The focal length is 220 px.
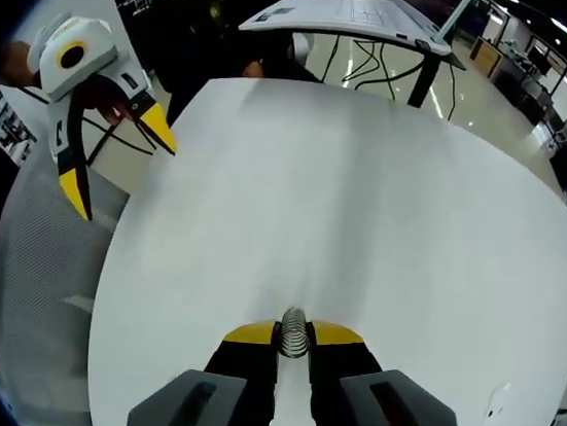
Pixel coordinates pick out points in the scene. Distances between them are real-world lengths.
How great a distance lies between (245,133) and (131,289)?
9.83 inches

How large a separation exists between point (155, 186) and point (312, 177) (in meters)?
0.20

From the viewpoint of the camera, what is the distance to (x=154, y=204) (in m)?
0.24

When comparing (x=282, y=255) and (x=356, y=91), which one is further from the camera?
(x=356, y=91)

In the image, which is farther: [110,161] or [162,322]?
[110,161]

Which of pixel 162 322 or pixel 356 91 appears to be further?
pixel 356 91

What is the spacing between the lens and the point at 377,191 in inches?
9.36

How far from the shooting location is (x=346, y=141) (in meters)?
0.27

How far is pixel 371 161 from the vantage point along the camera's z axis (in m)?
0.26

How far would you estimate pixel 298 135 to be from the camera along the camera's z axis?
27.8cm

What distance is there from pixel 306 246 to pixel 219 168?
0.14m

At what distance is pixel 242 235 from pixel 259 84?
0.28m

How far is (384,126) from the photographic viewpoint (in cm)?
28.6

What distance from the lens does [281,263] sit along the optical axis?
208mm

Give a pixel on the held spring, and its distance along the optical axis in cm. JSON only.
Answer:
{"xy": [293, 331], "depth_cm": 10.1}

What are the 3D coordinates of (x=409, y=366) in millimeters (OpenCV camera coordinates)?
(128, 155, 153)

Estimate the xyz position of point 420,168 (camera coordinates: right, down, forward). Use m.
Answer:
(0.186, -0.064, 0.252)

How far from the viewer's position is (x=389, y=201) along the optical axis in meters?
0.23
